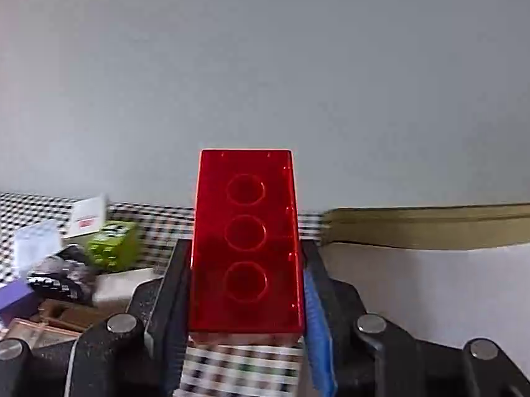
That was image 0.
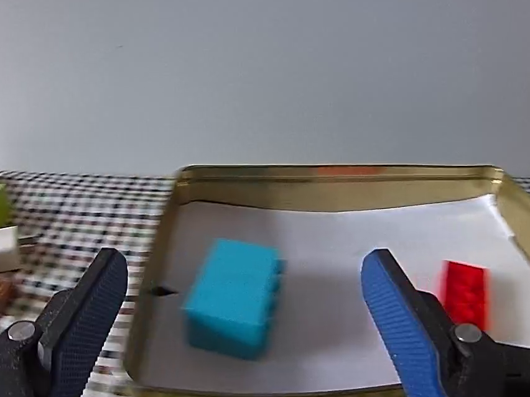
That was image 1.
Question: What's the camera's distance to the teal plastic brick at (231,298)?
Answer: About 18.2 cm.

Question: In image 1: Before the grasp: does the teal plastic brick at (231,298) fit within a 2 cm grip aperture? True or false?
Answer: False.

